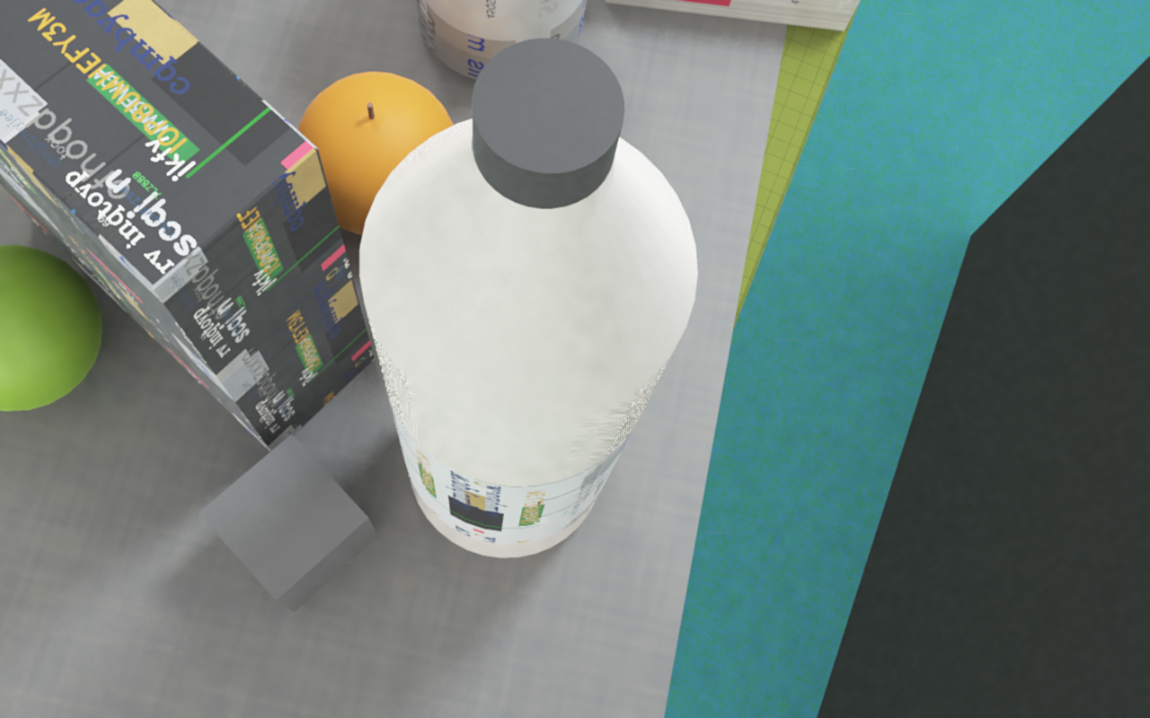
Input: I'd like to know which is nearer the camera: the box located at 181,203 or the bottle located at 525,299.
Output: The bottle.
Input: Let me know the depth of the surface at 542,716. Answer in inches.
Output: Approx. 19.2 inches.
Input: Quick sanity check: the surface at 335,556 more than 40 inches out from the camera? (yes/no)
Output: No.
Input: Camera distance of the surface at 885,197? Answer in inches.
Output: Approx. 58.0 inches.
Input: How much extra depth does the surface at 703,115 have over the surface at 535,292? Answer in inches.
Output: Approx. 12.9 inches.
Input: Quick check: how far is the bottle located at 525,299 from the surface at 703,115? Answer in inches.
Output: Approx. 13.9 inches.
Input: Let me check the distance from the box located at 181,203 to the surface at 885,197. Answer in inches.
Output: Approx. 49.8 inches.
